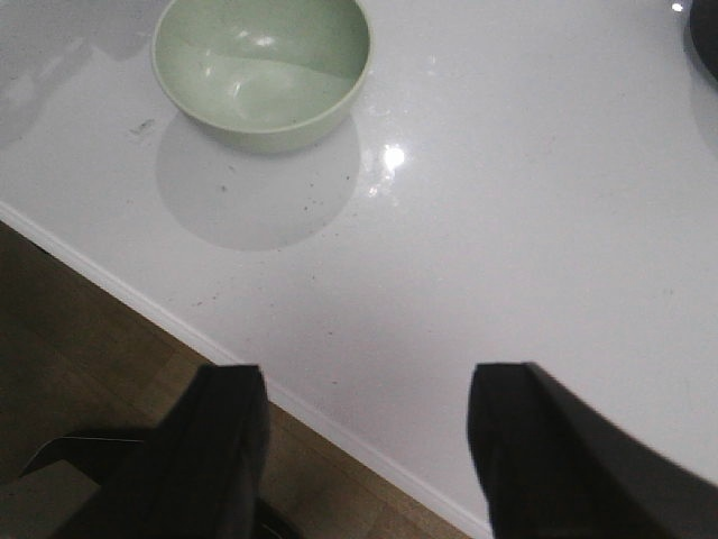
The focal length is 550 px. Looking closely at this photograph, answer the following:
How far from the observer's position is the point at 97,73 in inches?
15.57

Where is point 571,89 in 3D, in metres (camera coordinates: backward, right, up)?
(-0.404, 0.157, 0.121)

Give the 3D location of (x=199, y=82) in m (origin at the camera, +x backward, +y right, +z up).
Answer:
(-0.373, -0.105, 0.117)

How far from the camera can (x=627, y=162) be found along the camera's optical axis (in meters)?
0.380

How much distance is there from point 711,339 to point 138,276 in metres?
0.347

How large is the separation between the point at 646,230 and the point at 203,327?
0.286 metres

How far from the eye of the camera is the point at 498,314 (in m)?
0.335

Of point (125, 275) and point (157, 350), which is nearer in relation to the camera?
point (125, 275)

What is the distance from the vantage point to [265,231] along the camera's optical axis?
35.1 cm

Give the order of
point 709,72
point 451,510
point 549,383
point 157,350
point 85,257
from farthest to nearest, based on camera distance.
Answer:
1. point 157,350
2. point 709,72
3. point 85,257
4. point 451,510
5. point 549,383

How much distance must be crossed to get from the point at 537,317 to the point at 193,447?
28.4cm

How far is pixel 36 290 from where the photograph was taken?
1097 millimetres

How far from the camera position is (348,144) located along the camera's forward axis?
0.379 meters

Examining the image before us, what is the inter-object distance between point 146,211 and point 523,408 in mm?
311

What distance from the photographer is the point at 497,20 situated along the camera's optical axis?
42.7 cm

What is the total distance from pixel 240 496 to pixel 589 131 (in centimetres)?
37.4

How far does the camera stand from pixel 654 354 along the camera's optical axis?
328 mm

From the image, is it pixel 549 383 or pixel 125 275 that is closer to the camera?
pixel 549 383

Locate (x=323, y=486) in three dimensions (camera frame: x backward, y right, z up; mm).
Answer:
(-934, -53, -387)

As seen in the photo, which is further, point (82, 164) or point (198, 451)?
point (82, 164)

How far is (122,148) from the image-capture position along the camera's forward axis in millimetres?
372

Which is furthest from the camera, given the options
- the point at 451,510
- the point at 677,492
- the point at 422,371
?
the point at 422,371

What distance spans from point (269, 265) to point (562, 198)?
197mm
